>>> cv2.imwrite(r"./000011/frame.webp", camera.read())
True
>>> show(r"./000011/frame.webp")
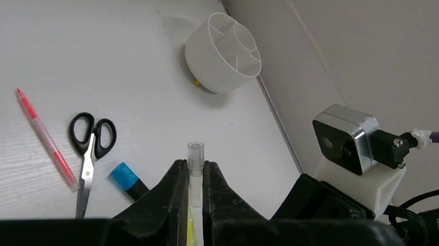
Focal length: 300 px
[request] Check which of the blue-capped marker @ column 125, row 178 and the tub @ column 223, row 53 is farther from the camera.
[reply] the tub
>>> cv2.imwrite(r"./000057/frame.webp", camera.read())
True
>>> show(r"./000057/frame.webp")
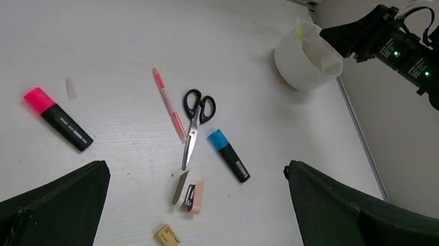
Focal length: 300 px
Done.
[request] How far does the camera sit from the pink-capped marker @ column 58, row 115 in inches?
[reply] roughly 15.9 inches
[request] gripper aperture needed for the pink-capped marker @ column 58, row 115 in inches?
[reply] roughly 1.0 inches
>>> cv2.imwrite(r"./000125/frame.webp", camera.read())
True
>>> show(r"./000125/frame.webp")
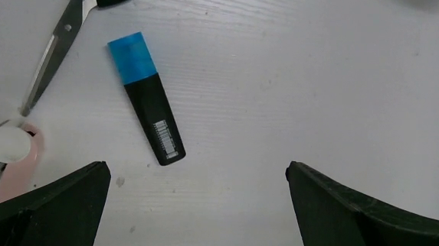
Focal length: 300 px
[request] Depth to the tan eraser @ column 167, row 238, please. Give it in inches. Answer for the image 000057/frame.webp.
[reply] roughly 16.6 inches
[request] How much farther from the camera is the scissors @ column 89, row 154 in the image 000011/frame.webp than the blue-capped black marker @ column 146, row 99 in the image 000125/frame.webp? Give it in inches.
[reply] 6.7 inches
